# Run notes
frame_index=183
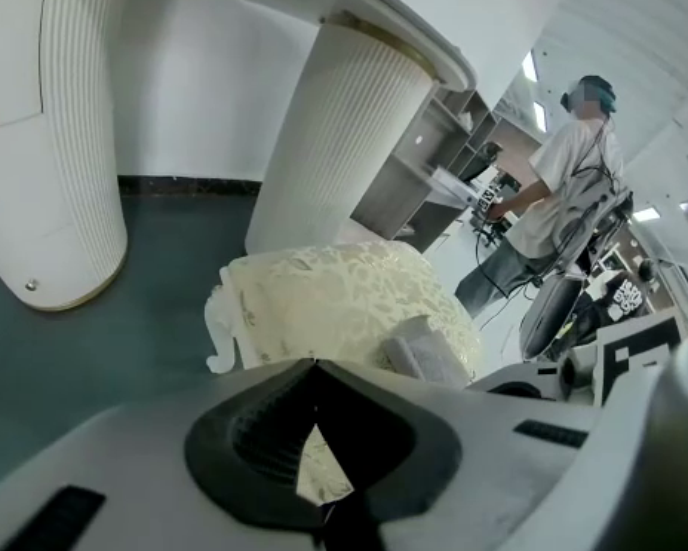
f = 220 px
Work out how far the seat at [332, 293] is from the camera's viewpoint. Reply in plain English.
As far as I can tell, the seat at [332, 293] is 25.4 centimeters from the camera.
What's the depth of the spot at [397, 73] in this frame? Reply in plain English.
In camera coordinates, the spot at [397, 73] has a depth of 33.7 centimeters.
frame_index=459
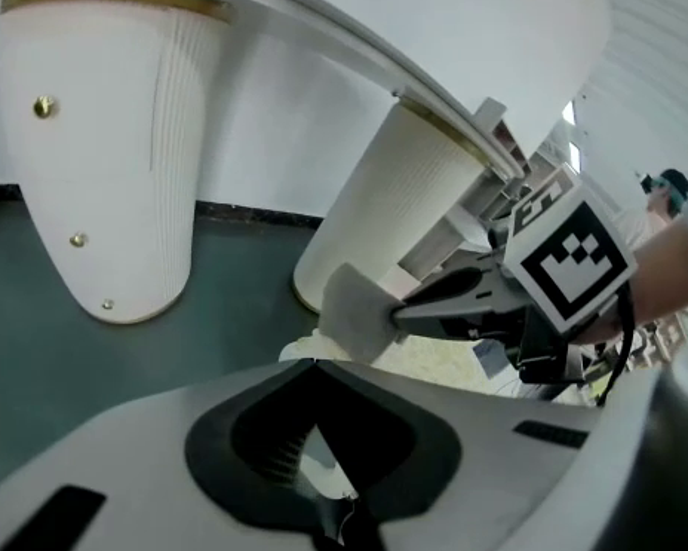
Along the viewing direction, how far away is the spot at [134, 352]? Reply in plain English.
The spot at [134, 352] sits 47.0 centimeters from the camera.
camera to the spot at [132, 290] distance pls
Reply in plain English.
From the viewpoint of this photo, the spot at [132, 290] is 41.4 centimeters away.
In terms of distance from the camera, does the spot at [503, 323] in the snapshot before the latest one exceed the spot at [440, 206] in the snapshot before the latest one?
yes
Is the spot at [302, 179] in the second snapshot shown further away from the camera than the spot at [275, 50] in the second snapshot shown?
yes
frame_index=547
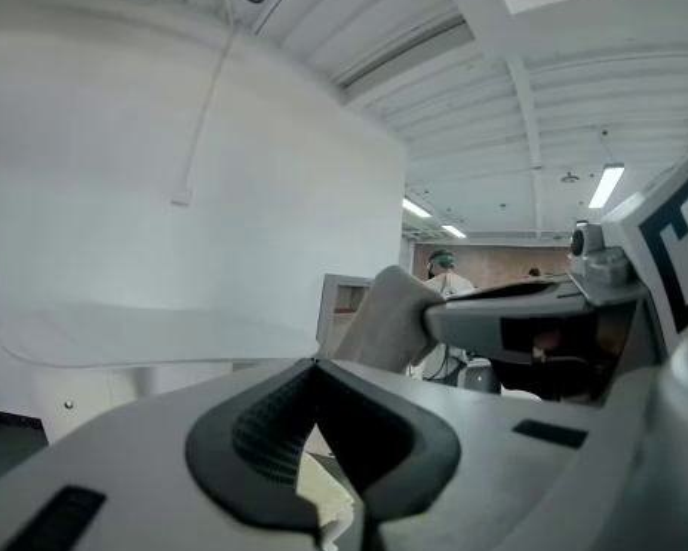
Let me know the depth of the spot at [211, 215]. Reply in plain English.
The spot at [211, 215] sits 109.1 centimeters from the camera.
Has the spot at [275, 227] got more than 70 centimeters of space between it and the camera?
yes
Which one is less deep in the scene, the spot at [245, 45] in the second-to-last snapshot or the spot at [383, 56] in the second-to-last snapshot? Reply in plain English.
When the spot at [245, 45] in the second-to-last snapshot and the spot at [383, 56] in the second-to-last snapshot are compared by distance to the camera, the closer is the spot at [383, 56] in the second-to-last snapshot.
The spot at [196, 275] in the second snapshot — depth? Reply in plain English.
The range from the camera to the spot at [196, 275] in the second snapshot is 71.2 centimeters.
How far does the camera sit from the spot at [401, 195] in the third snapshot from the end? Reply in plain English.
The distance from the camera to the spot at [401, 195] in the third snapshot from the end comes out to 115.5 centimeters.
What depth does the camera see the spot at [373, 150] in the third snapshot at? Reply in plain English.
Along the camera's viewing axis, the spot at [373, 150] in the third snapshot is 208.5 centimeters out.
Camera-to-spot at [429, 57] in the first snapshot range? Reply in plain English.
Measured from the camera, the spot at [429, 57] in the first snapshot is 30.9 centimeters away.
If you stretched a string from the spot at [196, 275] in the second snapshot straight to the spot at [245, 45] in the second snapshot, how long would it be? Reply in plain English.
The real-world distance between the spot at [196, 275] in the second snapshot and the spot at [245, 45] in the second snapshot is approximately 79.1 centimeters.
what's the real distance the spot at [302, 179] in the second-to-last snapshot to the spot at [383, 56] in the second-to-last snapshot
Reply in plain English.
As the crow flies, the spot at [302, 179] in the second-to-last snapshot to the spot at [383, 56] in the second-to-last snapshot is 78.7 centimeters.
